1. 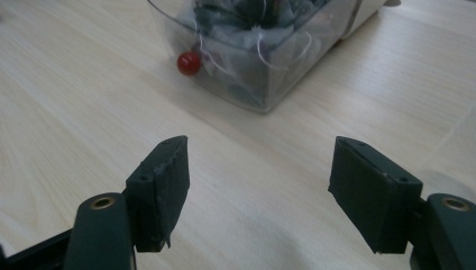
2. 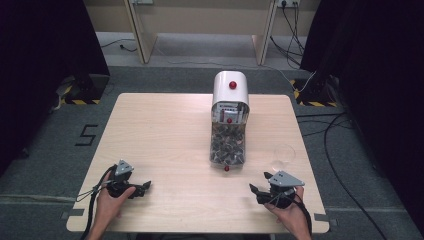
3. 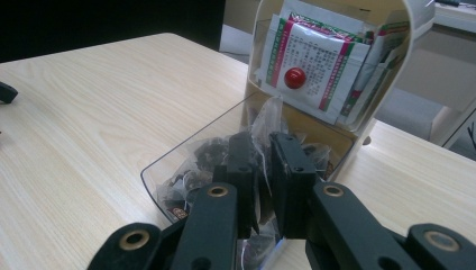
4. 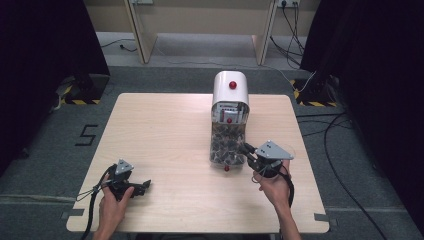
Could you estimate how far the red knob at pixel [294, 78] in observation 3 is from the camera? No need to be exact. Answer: 196 millimeters
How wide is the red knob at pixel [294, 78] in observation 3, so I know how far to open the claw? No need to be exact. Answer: 17 millimeters
